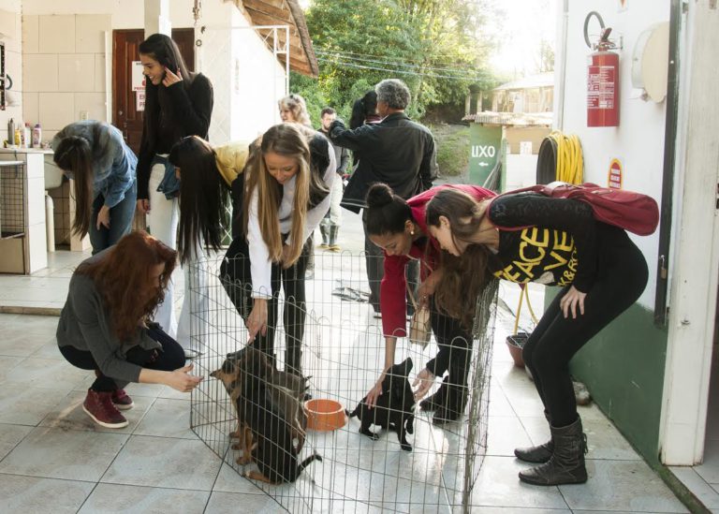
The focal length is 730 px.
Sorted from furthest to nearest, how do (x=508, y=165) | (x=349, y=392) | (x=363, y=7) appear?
(x=363, y=7), (x=508, y=165), (x=349, y=392)

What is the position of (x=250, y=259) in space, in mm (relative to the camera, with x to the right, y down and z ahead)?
(-434, 11, 2910)

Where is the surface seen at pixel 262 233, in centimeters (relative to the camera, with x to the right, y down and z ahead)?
(-37, -9, 280)

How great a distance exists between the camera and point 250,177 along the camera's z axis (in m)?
2.81

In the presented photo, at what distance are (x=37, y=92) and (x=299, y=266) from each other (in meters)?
5.30

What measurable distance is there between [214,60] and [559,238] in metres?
5.93

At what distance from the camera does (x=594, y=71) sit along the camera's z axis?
3.11m

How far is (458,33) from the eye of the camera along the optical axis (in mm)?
27734

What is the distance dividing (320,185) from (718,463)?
1.85 m

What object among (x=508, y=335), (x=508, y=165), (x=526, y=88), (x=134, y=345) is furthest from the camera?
(x=526, y=88)

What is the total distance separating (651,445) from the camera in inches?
109

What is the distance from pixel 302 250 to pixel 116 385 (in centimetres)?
96

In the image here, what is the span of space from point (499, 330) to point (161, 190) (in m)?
2.35

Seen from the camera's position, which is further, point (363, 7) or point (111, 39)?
point (363, 7)

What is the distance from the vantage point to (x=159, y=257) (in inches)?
105

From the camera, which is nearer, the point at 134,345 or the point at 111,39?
the point at 134,345

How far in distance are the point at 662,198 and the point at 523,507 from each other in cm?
120

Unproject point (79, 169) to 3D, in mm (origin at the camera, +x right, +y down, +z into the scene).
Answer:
(-1254, -389, 3271)

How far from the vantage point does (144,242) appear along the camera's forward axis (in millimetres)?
2619

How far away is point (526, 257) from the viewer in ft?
8.00

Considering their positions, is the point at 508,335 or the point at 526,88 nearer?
the point at 508,335

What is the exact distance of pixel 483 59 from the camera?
92.3 ft

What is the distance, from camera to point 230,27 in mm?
7320
